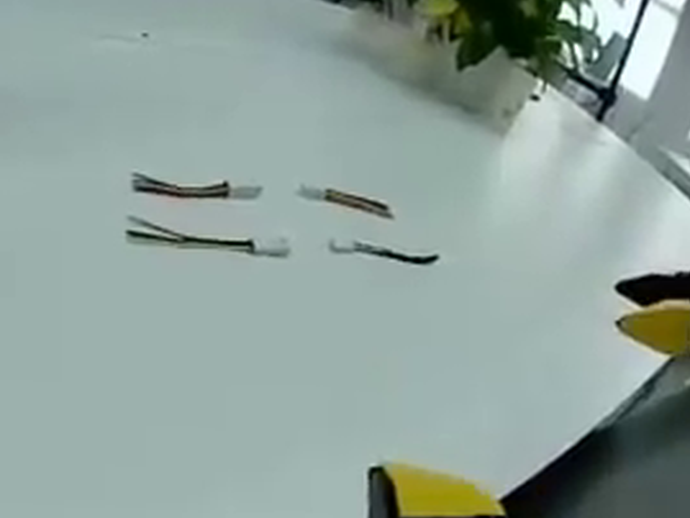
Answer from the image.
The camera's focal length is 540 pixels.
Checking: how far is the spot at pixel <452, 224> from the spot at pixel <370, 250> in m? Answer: It's about 0.13 m.
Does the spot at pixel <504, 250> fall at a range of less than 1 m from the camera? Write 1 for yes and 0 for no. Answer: 1
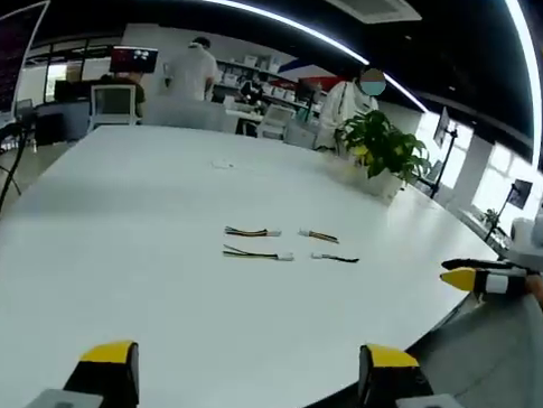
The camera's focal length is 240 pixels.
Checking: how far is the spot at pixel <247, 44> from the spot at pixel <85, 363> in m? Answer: It's about 6.73 m.
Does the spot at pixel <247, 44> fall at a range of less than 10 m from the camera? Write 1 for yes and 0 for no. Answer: 1
